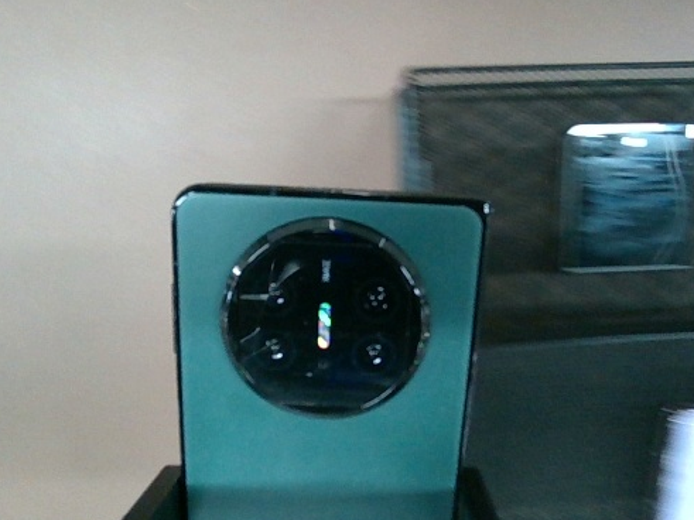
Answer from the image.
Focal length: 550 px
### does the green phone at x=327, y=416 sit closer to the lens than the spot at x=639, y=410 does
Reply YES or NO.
YES.

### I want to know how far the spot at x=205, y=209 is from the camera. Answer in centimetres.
~12.2 cm.

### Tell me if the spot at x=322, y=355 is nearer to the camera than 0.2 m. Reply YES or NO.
YES.

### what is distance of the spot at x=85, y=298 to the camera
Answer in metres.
~0.394 m.

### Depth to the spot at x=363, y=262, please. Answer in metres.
~0.120 m.

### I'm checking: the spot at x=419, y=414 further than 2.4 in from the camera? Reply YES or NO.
YES.

